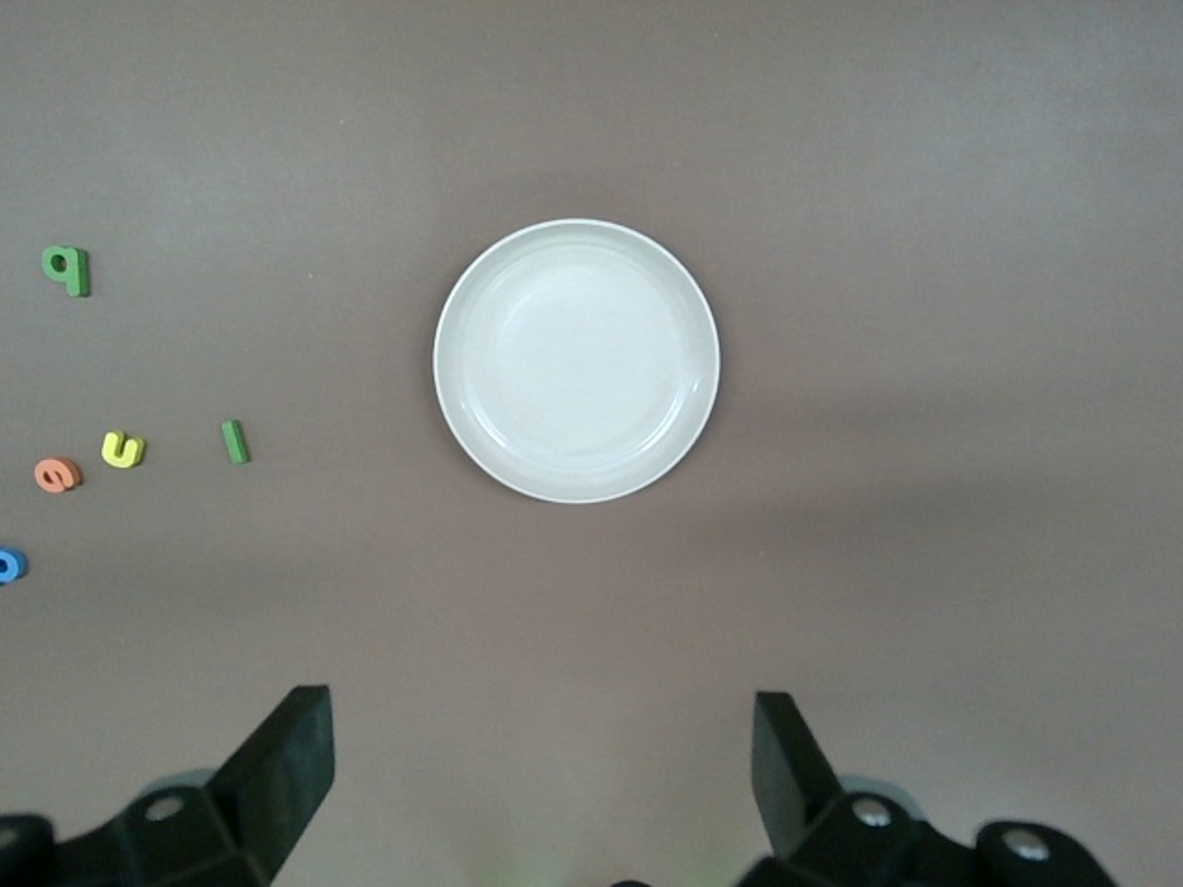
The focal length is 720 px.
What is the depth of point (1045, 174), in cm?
50.2
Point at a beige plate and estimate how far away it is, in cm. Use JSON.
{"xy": [575, 361], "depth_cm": 51.7}
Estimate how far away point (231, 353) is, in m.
0.51
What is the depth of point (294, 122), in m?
0.48
